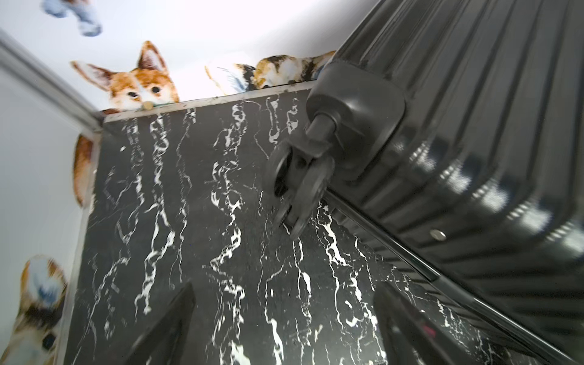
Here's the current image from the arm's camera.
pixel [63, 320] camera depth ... 307 millimetres
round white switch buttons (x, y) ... not in this picture
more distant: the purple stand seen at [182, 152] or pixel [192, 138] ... not found
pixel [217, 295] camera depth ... 298 millimetres
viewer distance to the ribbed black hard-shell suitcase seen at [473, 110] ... 135 millimetres
